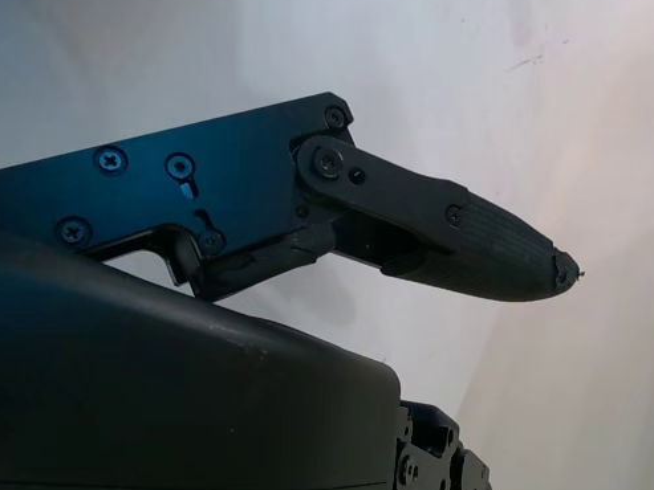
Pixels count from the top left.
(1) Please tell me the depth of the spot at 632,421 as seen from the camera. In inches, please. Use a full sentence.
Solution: The estimated depth of the spot at 632,421 from the camera is 30.8 in.
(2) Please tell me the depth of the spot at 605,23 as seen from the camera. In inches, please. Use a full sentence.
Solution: The estimated depth of the spot at 605,23 from the camera is 30.8 in.
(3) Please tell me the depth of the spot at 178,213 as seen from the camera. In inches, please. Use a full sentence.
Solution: The estimated depth of the spot at 178,213 from the camera is 3.0 in.
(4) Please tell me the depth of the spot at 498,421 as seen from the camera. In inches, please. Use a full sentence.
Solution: The estimated depth of the spot at 498,421 from the camera is 33.2 in.
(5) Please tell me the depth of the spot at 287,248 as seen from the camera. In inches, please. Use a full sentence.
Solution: The estimated depth of the spot at 287,248 from the camera is 3.4 in.
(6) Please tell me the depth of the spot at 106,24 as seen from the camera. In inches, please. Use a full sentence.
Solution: The estimated depth of the spot at 106,24 from the camera is 8.3 in.
